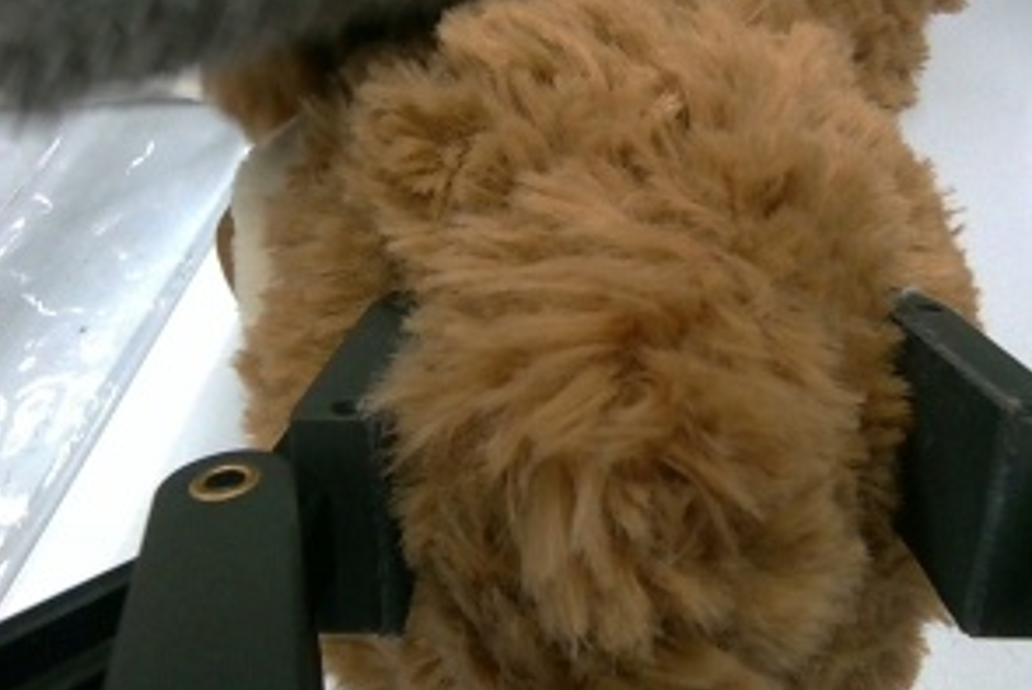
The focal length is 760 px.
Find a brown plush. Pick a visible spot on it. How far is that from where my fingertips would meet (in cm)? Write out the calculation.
Where the fingertips would meet: at (649, 337), depth ≈ 11.4 cm
Brown plush: at (613, 166), depth ≈ 8.1 cm
Ahead = object depth - fingertip depth = 8.1 - 11.4 = -3.3 cm
Right of the fingertips ≈ -0.6 cm
Down from the fingertips ≈ -2.0 cm
Straight-line distance = √(ahead² + right² + down²) = √((-3.3)² + (-0.6)² + (-2.0)²) = 3.9 cm
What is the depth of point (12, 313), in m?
0.263
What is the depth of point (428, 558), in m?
0.073
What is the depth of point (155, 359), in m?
0.240
